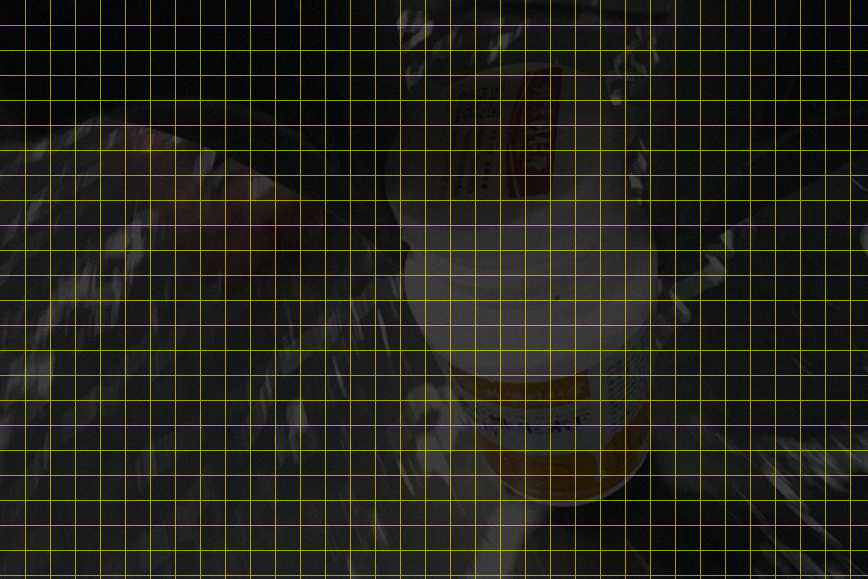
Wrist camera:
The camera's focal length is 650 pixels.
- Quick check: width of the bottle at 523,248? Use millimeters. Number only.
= 47
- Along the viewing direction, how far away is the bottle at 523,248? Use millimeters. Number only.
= 95
